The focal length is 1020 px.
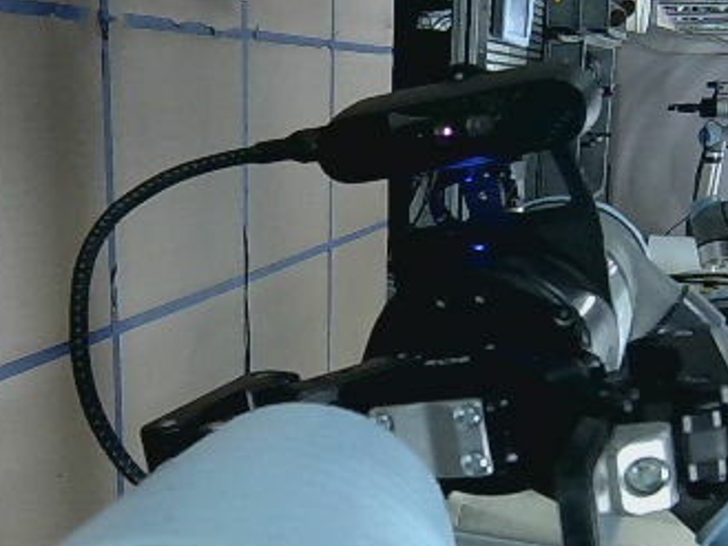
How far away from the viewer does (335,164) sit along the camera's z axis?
1.077 ft

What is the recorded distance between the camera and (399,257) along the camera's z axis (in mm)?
314

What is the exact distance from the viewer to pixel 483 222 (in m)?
0.317

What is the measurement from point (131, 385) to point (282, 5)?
0.442 m

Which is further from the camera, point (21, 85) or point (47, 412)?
point (47, 412)

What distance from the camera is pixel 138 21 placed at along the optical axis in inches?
32.44

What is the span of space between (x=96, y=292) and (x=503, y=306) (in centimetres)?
56.4

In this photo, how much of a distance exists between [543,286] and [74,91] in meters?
0.547

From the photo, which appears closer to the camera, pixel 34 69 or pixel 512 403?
pixel 512 403

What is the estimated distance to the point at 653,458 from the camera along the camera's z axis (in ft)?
0.706

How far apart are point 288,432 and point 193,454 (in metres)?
0.018

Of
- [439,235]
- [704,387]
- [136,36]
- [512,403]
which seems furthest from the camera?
[136,36]

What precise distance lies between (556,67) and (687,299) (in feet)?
0.502

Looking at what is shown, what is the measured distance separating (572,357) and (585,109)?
82 millimetres

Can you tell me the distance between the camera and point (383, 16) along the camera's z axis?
137.7 centimetres

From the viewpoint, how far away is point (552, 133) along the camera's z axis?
306 mm

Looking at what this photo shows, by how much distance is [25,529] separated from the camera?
2.408 feet

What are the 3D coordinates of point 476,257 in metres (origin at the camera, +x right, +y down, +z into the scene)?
(0.033, -0.004, 0.300)

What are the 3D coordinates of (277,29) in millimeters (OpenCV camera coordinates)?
(-88, -250, 1073)

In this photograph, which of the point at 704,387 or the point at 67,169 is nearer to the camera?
the point at 704,387

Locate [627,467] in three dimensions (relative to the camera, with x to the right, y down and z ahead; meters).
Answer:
(0.056, 0.042, 0.215)

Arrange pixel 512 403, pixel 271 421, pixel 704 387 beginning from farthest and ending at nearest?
1. pixel 512 403
2. pixel 704 387
3. pixel 271 421

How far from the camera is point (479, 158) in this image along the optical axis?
0.313 metres
